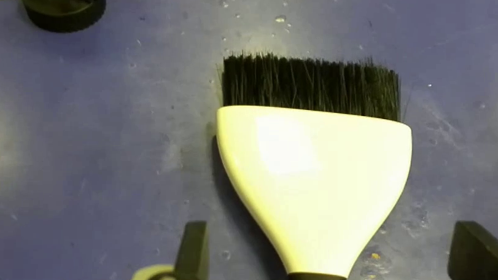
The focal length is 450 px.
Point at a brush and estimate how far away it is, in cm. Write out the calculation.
Pixel: (314, 137)
Edges: (237, 192), (396, 202)
Span in the image = sqrt((396 - 237)**2 + (202 - 192)**2) = 159 px
Real span ~ 10.8 cm
Distance = focal length * real span / span in the image = 450 * 10.8 / 159 = 30.6 cm
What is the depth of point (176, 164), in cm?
33.3
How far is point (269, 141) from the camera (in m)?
0.315
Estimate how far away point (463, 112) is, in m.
0.382
